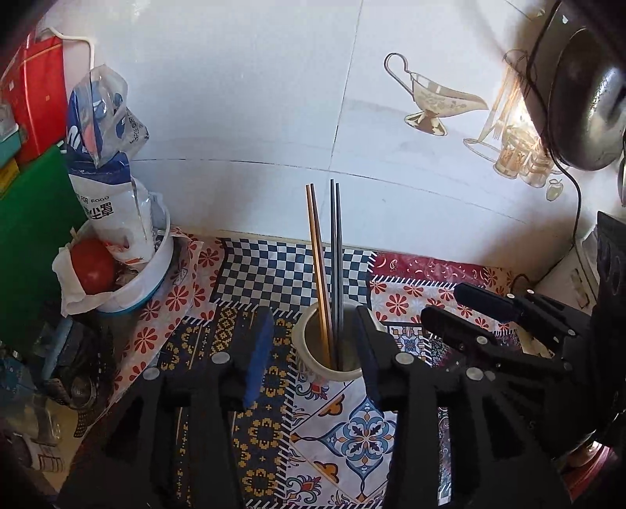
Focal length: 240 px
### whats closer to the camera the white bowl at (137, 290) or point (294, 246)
white bowl at (137, 290)

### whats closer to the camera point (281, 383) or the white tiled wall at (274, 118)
white tiled wall at (274, 118)

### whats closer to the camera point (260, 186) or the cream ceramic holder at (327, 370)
cream ceramic holder at (327, 370)

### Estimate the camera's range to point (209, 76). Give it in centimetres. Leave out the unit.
19.1

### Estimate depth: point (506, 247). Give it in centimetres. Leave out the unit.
35.4

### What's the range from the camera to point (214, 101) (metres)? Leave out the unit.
0.215

